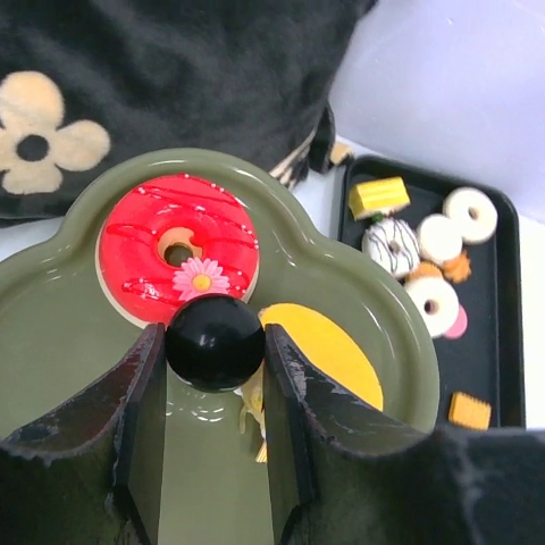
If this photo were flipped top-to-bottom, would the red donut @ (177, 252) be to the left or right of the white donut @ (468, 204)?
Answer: left
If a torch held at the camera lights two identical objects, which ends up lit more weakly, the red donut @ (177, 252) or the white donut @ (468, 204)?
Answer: the white donut
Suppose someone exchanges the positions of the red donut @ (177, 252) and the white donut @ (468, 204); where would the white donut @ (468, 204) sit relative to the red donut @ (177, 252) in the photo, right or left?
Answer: left
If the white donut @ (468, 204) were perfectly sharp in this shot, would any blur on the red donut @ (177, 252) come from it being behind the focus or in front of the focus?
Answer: in front of the focus
